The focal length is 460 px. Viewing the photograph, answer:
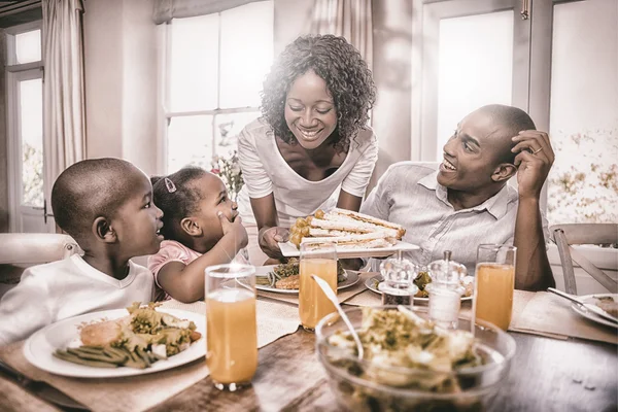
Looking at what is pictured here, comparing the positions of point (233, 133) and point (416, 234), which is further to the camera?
point (233, 133)

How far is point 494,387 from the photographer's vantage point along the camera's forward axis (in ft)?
1.83

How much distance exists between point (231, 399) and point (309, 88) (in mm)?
1516

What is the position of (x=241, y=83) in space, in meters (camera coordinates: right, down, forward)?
(-0.47, -0.86, 3.26)

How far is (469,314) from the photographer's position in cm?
110

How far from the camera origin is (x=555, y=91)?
2338 millimetres

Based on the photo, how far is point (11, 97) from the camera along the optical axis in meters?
3.60

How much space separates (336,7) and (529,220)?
1734 mm

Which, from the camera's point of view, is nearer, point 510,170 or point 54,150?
point 510,170

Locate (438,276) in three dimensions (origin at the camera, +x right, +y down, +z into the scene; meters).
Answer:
(0.28, 0.15, 1.00)

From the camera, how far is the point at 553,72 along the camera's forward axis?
235 centimetres

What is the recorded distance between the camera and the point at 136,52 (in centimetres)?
349

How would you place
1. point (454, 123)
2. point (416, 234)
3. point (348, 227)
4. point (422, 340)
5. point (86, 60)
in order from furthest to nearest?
point (86, 60) > point (454, 123) > point (416, 234) > point (348, 227) > point (422, 340)

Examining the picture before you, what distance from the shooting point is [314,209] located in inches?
94.3

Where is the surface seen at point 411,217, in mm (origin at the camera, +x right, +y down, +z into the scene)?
(439, 51, 1985)

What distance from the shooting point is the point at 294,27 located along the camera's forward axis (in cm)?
284

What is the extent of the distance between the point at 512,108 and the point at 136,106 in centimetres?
274

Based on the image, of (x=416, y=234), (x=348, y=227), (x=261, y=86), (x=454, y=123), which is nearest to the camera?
(x=348, y=227)

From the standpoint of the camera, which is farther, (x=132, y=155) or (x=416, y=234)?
(x=132, y=155)

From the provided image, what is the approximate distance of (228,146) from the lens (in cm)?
333

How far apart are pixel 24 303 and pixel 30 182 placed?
334 centimetres

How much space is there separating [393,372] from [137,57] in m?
3.57

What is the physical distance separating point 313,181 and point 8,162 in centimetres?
262
